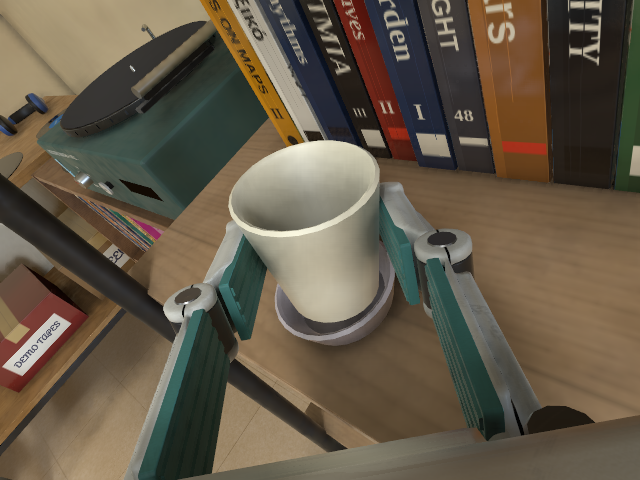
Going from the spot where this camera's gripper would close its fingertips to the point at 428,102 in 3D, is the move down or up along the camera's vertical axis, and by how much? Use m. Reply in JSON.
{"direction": "up", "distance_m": 0.080}

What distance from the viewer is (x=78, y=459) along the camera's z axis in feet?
4.728

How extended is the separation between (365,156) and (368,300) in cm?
6.4

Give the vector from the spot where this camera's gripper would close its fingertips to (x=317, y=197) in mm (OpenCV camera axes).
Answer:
(-1, -21, 22)

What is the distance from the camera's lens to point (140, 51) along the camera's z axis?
2.521 feet

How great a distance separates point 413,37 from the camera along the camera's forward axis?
0.689 ft

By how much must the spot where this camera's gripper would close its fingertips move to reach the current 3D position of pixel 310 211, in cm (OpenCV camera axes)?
(-0.4, -1.5, 2.6)

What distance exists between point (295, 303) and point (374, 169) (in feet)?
0.228

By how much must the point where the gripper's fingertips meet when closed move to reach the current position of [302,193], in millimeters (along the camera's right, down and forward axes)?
(-8, -23, 20)

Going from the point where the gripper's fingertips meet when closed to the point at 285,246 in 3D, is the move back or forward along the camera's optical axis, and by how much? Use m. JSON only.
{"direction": "back", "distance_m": 0.029}

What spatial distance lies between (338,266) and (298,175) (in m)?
0.053

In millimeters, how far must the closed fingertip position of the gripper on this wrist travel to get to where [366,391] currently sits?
81

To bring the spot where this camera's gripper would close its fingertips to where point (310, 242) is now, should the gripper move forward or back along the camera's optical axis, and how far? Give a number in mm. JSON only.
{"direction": "back", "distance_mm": 31}

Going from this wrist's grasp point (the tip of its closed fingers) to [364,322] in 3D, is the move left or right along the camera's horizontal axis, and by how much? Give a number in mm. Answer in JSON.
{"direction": "right", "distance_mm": 22}

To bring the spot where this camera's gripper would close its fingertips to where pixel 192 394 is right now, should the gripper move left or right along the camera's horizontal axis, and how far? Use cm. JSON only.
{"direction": "left", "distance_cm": 3.1}

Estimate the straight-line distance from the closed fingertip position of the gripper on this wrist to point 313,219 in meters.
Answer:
0.031

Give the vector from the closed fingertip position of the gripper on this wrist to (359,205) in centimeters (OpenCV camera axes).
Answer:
(1.4, -1.3, -3.1)

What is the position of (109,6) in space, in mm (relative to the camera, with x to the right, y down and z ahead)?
(-537, -596, 1052)

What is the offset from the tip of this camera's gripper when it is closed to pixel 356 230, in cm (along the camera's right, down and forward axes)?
(1.3, -0.4, -2.5)

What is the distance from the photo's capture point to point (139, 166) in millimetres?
485
